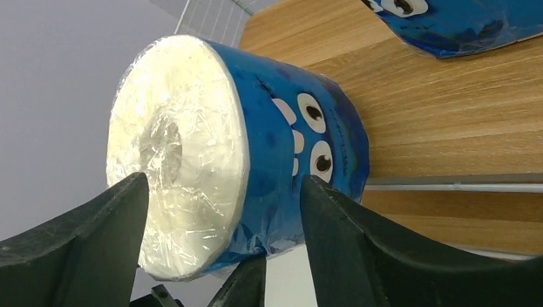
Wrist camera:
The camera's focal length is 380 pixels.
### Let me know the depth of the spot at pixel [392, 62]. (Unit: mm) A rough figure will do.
235 millimeters

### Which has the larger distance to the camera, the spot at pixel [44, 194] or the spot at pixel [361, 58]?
the spot at pixel [44, 194]

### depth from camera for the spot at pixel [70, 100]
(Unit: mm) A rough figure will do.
613 millimeters

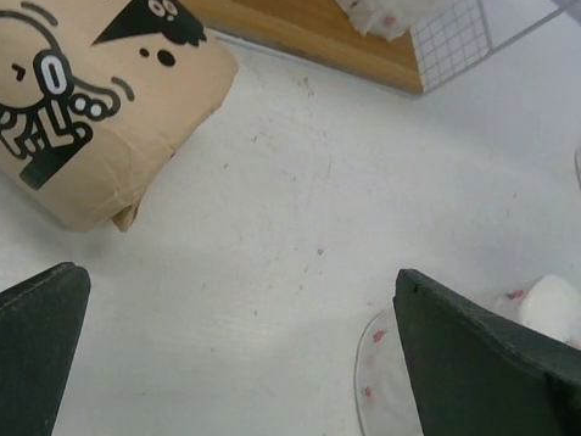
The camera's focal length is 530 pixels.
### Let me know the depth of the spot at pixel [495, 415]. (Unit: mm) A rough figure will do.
89 millimeters

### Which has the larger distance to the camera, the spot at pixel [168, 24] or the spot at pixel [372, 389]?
the spot at pixel [372, 389]

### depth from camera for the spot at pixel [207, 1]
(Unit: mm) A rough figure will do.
339 millimeters

